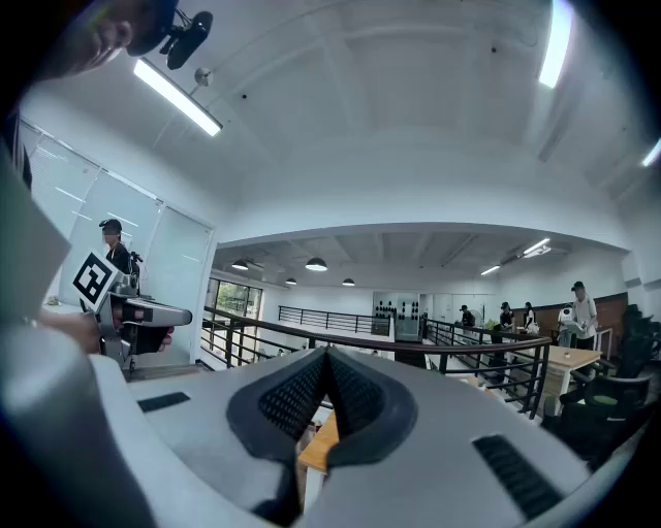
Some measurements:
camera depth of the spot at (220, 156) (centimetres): 205
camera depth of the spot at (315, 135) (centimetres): 195
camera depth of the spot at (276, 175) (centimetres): 237
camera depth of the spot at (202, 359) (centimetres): 198
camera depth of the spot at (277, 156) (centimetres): 223
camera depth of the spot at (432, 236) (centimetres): 411
